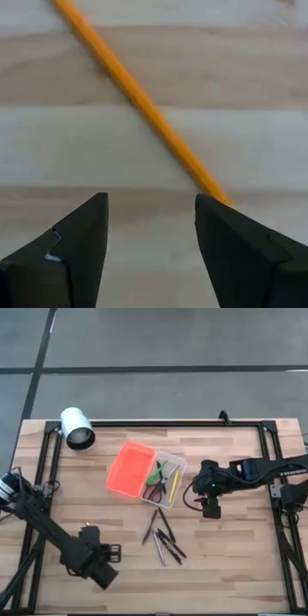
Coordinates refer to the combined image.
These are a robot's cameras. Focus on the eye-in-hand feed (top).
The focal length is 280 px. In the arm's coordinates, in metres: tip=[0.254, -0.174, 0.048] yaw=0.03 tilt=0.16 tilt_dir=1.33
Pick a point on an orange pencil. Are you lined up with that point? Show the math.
Orange pencil: at (132, 89)
Where the gripper would land: (140, 175)
Offset right in the image ≈ -0.005 m
Offset up in the image ≈ 0.047 m
Image right, in the arm's axes = (cos(yaw), sin(yaw)) = (cos(0.03), sin(0.03)) = (1.000, 0.030)
Image up, in the arm's axes = (-sin(yaw), cos(yaw)) = (-0.030, 1.000)
Move = offset right × image right + offset up × image up = -0.005 × (1.000, 0.030) + 0.047 × (-0.030, 1.000) = (-0.006, 0.047) m
Target = tip + move = (0.254, -0.174) + (-0.006, 0.047) = (0.248, -0.127) m
Length of the move = √((-0.006)² + 0.047²) = 0.047 m
Lined up (within 0.02 m)? 0.047 ≥ 0.02, so no
